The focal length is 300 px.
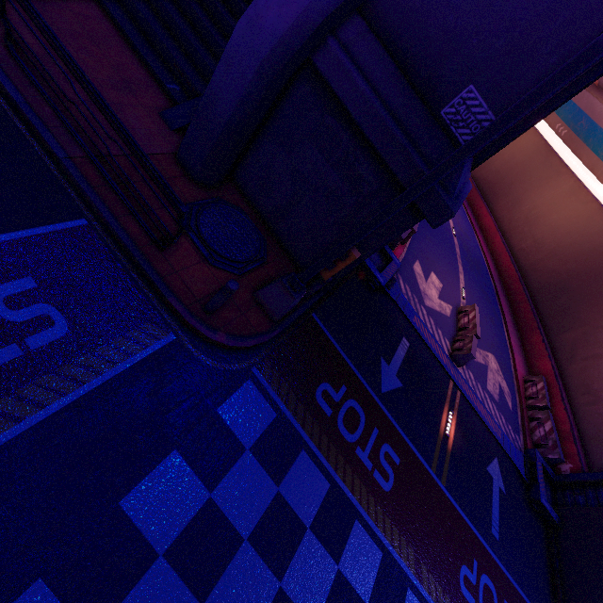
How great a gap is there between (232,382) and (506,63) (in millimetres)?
7345

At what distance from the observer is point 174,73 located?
8.47 metres

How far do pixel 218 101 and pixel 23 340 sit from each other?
541 cm

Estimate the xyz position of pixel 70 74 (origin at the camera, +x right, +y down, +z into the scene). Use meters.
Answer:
(-4.92, -4.82, 6.41)

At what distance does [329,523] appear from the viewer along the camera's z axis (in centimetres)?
580

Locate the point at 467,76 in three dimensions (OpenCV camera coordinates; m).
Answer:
(2.94, -3.98, 5.34)

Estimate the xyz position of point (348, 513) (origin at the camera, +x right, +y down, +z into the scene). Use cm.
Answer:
(95, 434, 615)

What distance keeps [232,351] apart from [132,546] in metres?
3.19

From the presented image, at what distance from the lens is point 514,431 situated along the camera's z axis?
43.8 ft

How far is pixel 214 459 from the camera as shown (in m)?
5.01

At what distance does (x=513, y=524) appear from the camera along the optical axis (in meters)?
9.87

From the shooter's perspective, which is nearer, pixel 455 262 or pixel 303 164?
pixel 303 164

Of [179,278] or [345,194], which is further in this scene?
[345,194]

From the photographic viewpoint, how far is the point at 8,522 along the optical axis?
133 inches

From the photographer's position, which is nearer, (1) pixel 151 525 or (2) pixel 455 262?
(1) pixel 151 525

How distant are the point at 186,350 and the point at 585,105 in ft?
115

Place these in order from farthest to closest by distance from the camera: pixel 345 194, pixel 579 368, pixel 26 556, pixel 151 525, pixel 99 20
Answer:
1. pixel 579 368
2. pixel 99 20
3. pixel 345 194
4. pixel 151 525
5. pixel 26 556

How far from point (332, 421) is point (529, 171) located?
3313 cm

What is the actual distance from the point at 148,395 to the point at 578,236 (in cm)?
2975

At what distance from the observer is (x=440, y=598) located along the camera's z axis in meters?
6.67

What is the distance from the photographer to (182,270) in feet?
19.7

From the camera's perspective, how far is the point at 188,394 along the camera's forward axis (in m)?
5.22

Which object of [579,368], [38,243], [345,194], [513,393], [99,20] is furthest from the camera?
[579,368]
